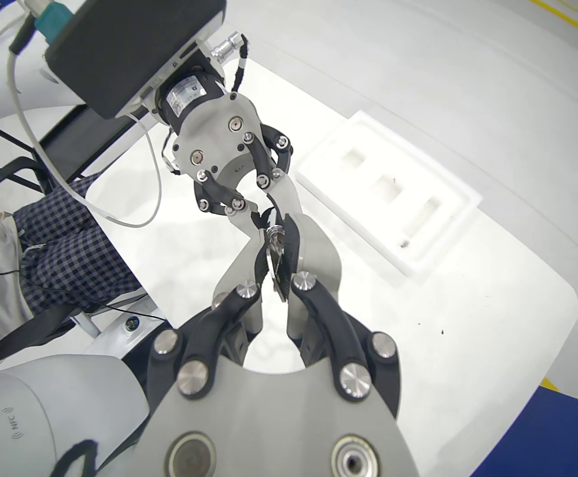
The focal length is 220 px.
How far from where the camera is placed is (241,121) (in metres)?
0.160

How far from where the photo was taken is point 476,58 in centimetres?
118.9

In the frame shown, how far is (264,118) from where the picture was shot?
536 mm

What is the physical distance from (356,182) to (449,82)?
136.0 centimetres

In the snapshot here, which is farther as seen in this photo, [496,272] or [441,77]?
[441,77]

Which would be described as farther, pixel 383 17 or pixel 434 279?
pixel 383 17

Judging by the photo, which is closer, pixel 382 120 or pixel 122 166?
pixel 122 166

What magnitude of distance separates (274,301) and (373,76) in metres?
1.468

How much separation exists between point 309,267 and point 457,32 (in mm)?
2122

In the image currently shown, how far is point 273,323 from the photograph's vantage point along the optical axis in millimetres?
416

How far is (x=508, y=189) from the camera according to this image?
38.13 inches

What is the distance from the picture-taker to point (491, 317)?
14.33 inches

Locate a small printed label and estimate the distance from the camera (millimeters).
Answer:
[187,92], 160 millimeters

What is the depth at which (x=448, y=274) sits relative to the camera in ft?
1.296

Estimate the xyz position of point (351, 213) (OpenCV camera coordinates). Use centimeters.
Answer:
(13.7, -3.2, 41.0)

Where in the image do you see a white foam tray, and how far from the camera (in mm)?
(343, 190), 429 mm

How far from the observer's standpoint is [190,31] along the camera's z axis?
0.083 metres

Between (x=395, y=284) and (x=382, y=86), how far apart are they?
131.5 centimetres

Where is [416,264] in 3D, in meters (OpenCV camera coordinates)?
(0.239, 0.060, 0.369)
